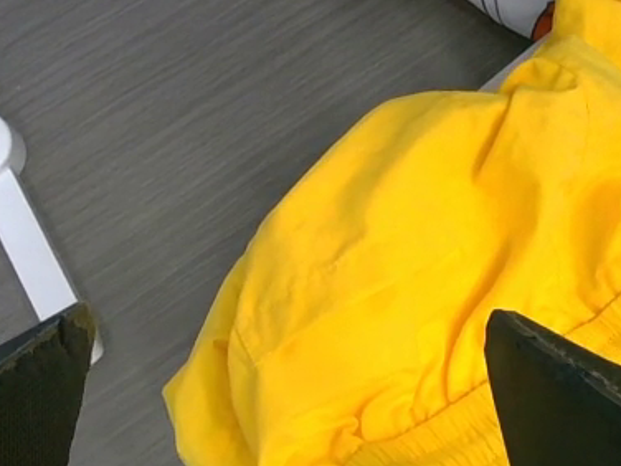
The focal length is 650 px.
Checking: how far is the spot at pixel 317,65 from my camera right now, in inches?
20.9 inches
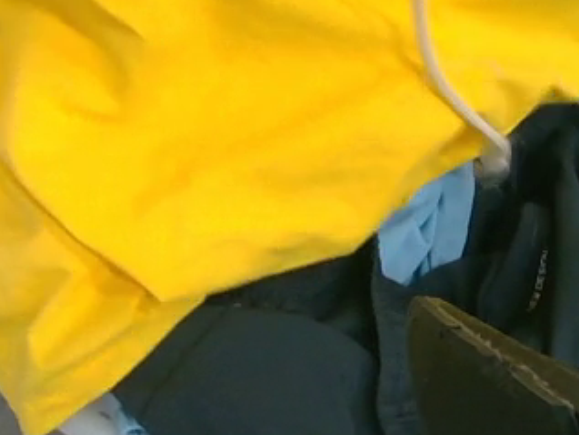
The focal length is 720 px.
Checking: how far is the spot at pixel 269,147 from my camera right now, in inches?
12.0 inches
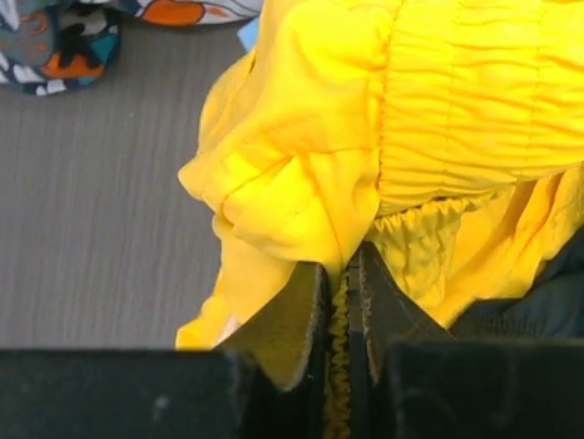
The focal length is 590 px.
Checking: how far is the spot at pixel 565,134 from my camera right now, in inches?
4.6 inches
